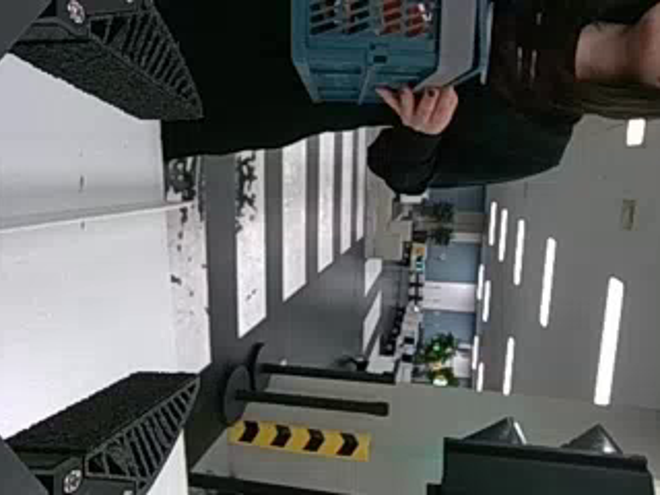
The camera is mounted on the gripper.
I need the actual distance from the surface at x=625, y=149 to the surface at x=300, y=306, not the on-screen one.
=> About 10.4ft
Which one is more in the foreground, the surface at x=512, y=345 or the surface at x=625, y=149?
=> The surface at x=625, y=149
Say how far the surface at x=201, y=432 is from the surface at x=512, y=345.
=> About 24.7ft
